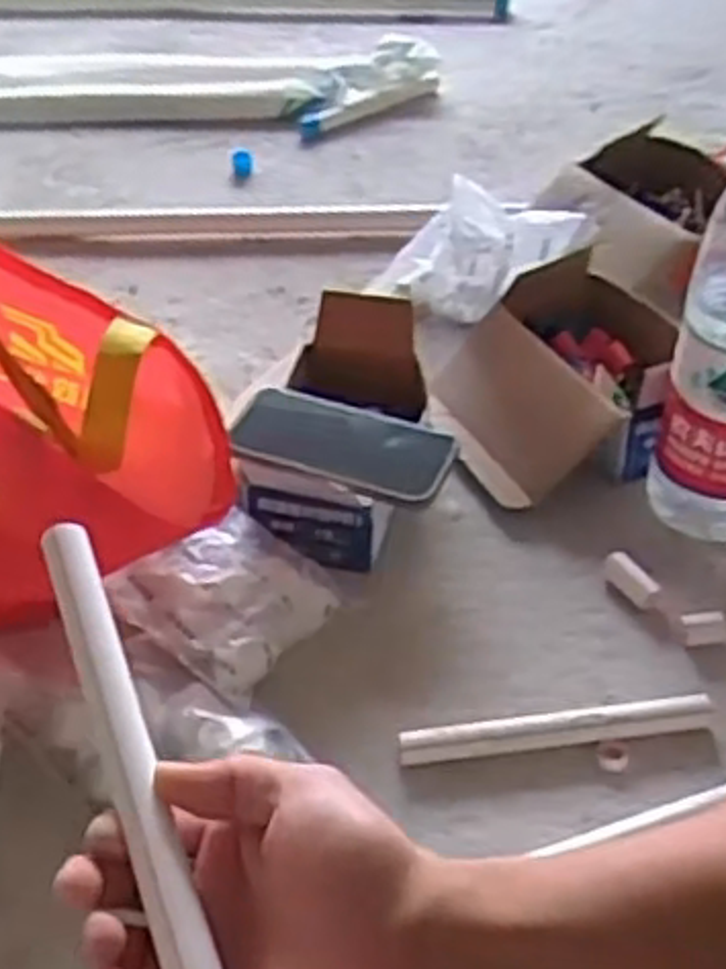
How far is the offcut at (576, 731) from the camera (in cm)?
77.6
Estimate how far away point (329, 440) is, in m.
0.875
